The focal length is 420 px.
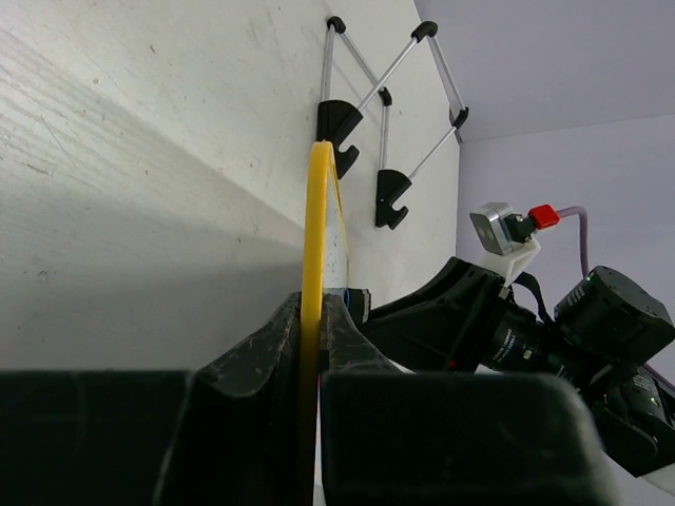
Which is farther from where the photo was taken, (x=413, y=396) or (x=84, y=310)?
(x=84, y=310)

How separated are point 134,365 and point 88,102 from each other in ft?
0.42

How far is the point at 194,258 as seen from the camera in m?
0.24

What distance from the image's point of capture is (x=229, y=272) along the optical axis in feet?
0.89

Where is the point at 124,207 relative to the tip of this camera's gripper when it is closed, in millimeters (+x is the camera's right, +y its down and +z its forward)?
(-97, -42, 56)

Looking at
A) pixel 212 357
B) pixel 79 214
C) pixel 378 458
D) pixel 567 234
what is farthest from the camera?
pixel 567 234

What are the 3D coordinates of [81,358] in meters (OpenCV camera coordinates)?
(-0.112, 0.046, 0.186)

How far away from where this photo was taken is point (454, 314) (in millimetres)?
335

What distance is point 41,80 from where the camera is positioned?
173mm

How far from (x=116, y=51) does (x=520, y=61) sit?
2.472 ft

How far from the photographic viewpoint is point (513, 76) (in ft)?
2.57

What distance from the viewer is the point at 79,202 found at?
0.610 ft

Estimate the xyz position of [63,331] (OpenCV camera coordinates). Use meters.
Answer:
(-0.116, 0.032, 0.179)

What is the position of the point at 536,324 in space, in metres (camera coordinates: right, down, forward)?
(0.177, 0.057, 0.352)

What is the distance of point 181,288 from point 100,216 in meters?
0.06

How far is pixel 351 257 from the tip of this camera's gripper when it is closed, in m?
0.28

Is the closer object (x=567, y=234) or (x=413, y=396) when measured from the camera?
(x=413, y=396)

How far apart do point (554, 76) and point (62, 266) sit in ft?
2.86

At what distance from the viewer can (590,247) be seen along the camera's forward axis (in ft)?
2.68

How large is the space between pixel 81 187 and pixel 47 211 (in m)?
0.02

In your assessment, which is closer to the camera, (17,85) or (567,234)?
(17,85)

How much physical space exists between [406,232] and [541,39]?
1.410 feet

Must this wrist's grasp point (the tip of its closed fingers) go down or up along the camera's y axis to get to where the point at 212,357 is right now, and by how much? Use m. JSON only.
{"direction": "down", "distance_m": 0.046}

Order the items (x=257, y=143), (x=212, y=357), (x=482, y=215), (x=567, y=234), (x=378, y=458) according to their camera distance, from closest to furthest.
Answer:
(x=378, y=458), (x=212, y=357), (x=257, y=143), (x=482, y=215), (x=567, y=234)

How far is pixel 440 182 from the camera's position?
782 mm

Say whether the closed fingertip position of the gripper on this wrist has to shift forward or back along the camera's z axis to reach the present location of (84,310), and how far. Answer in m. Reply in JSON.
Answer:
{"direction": "forward", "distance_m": 0.038}

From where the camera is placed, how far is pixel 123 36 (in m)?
0.21
